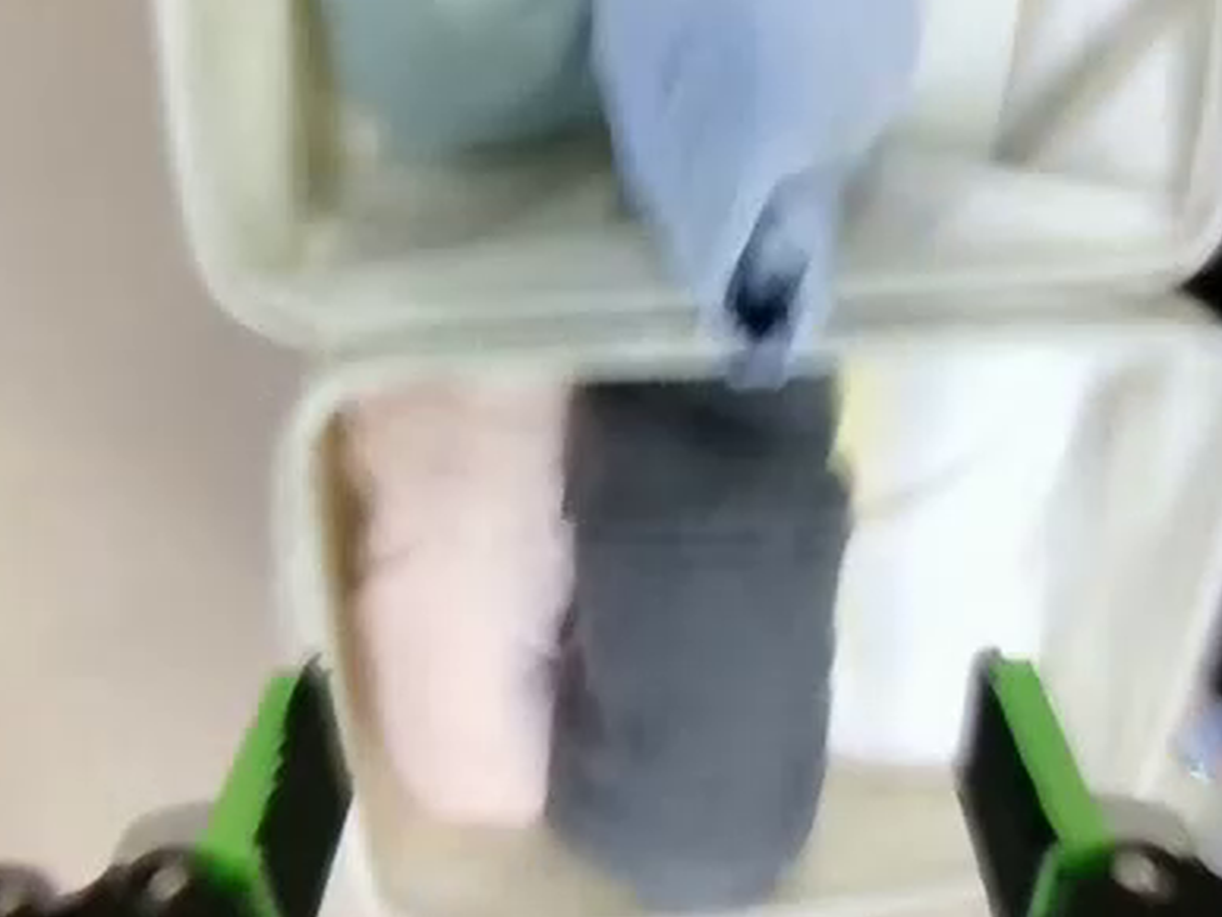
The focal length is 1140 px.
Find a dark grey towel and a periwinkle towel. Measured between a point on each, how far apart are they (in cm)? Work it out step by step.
Dark grey towel: pixel (707, 505), depth ~ 28.9 cm
Periwinkle towel: pixel (757, 17), depth ~ 22.5 cm
Offset in the image plane ~ 10.8 cm
Depth offset = 28.9 - 22.5 = 6.4 cm
Total distance = sqrt(offset in the image plane**2 + depth offset**2) = sqrt(10.8**2 + 6.4**2) = 12.6 cm
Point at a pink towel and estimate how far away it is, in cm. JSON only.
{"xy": [461, 590], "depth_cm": 34.9}
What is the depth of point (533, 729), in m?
0.372
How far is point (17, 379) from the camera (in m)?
0.384
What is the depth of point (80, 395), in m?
0.391
